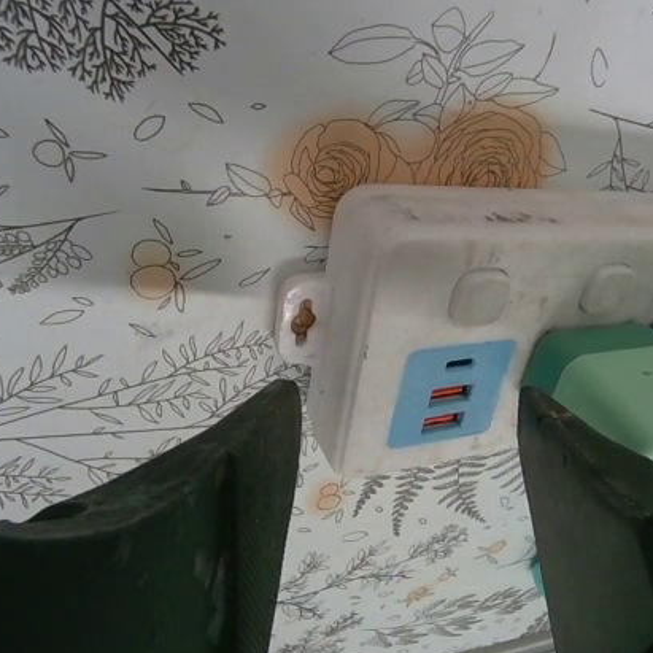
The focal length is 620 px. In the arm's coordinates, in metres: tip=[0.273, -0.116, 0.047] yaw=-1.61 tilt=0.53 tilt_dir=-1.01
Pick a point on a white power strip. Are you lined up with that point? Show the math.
White power strip: at (442, 275)
Spot straight below the gripper: (391, 373)
Gap right in the image ≈ 0.013 m
Gap up in the image ≈ 0.025 m
Image right, in the arm's axes = (cos(yaw), sin(yaw)) = (cos(-1.61), sin(-1.61)) = (-0.039, -0.999)
Image up, in the arm's axes = (-sin(yaw), cos(yaw)) = (0.999, -0.039)
Move = gap right × image right + gap up × image up = 0.013 × (-0.039, -0.999) + 0.025 × (0.999, -0.039) = (0.024, -0.014) m
Target = tip + move = (0.273, -0.116) + (0.024, -0.014) = (0.297, -0.130) m
Distance to move = √(0.024² + (-0.014)²) = 0.028 m
Lined up (within 0.02 m)? 0.028 ≥ 0.02, so no
